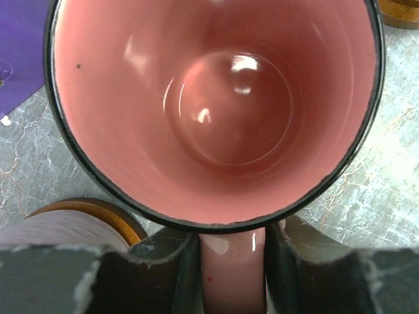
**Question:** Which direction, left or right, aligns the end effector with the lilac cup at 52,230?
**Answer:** Left.

